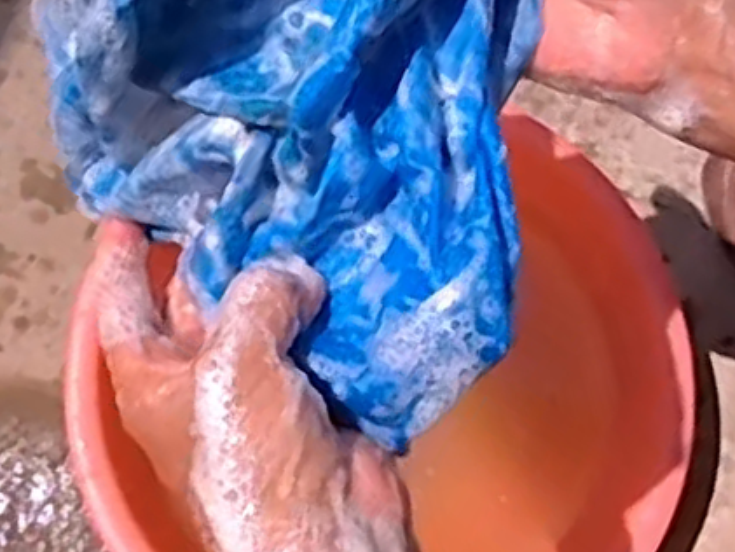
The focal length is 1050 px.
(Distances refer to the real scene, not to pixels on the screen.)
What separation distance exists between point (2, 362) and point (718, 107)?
1.921 ft

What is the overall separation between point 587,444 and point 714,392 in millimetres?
138

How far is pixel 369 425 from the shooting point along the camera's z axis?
1.055ft

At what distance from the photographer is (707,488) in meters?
0.763

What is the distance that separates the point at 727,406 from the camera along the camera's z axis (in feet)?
2.586

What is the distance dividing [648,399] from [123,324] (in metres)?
0.437

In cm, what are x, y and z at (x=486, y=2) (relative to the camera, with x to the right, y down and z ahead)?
(3.6, -8.4, 31.8)

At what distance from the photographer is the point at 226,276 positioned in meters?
0.328

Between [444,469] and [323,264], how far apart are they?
1.332 ft

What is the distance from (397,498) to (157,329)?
97 millimetres

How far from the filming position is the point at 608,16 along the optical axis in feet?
1.087

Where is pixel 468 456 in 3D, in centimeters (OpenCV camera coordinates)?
(6.6, 11.7, 71.7)

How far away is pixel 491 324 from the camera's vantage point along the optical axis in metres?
0.309

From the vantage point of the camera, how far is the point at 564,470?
700 mm

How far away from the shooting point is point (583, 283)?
724mm

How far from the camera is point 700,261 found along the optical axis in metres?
0.793

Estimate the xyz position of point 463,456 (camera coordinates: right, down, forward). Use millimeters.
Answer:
(63, 117, 719)
